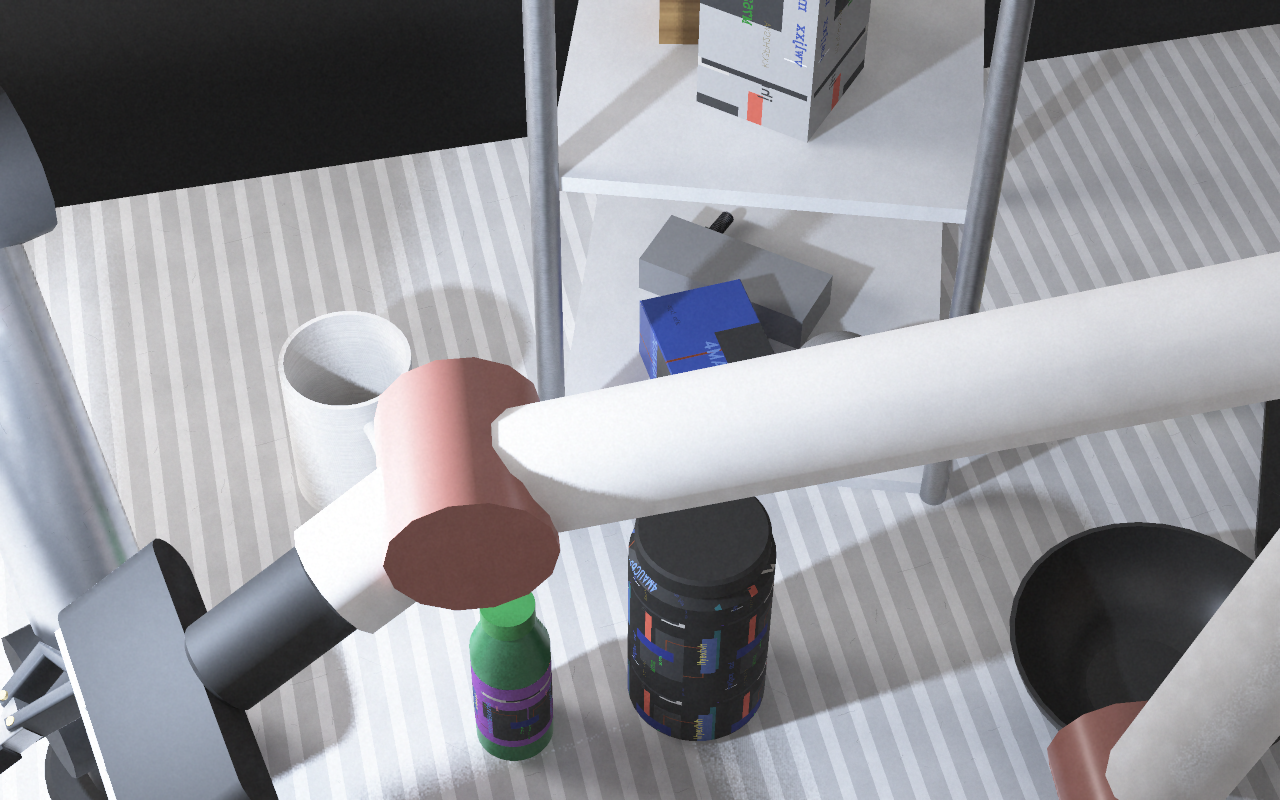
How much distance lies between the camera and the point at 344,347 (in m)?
1.373

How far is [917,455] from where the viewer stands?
34.49 inches

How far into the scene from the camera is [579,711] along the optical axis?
129.4cm

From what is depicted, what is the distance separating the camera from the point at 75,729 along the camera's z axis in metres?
1.122

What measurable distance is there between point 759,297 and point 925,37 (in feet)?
0.746

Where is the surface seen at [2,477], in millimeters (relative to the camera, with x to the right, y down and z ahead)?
(-304, 37, 1066)

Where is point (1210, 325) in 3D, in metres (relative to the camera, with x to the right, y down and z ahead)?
(0.213, -0.028, 0.834)

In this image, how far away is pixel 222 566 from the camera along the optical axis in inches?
53.53

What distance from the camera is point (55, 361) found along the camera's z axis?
3.481 feet

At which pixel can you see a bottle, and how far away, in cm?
(512, 680), 121.0 cm

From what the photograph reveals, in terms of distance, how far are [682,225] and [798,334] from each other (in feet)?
0.376

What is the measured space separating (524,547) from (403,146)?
34.10 inches

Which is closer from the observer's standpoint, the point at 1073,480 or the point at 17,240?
the point at 17,240

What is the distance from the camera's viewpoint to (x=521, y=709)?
1.233 m

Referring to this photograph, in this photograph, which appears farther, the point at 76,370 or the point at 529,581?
the point at 76,370

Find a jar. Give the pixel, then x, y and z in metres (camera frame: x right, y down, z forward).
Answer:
(700, 617), at (0.032, 0.115, 1.182)

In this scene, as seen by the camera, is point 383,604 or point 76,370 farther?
point 76,370

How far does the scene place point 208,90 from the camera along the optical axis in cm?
164.8

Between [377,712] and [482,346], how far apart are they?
0.289m
